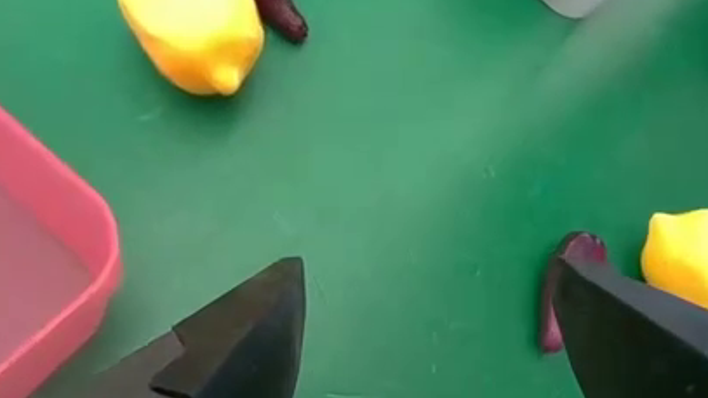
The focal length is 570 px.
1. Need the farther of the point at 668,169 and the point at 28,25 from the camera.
The point at 668,169.
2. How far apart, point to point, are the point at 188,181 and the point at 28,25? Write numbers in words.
Ten centimetres.
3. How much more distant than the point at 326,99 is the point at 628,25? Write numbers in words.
Nine centimetres.
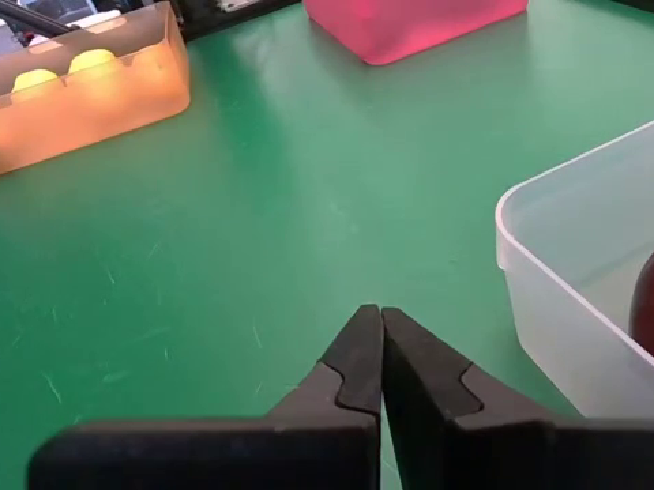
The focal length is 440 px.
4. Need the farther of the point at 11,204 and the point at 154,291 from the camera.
The point at 11,204.
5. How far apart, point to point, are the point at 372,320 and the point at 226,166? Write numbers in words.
Twenty-eight centimetres.
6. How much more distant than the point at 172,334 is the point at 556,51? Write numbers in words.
Twelve centimetres.
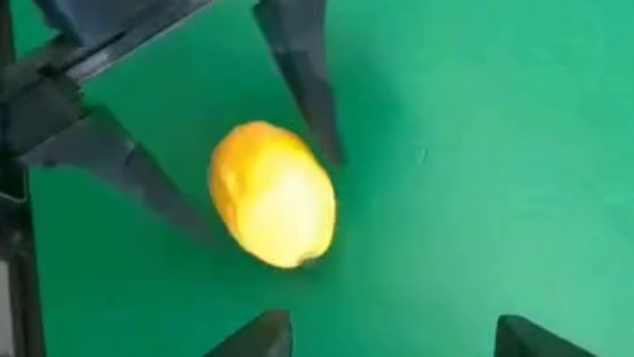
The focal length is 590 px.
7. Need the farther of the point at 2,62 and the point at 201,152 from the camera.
The point at 2,62.
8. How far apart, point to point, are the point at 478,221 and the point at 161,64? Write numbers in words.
Nineteen centimetres.
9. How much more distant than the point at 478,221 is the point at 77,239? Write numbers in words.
Four centimetres.
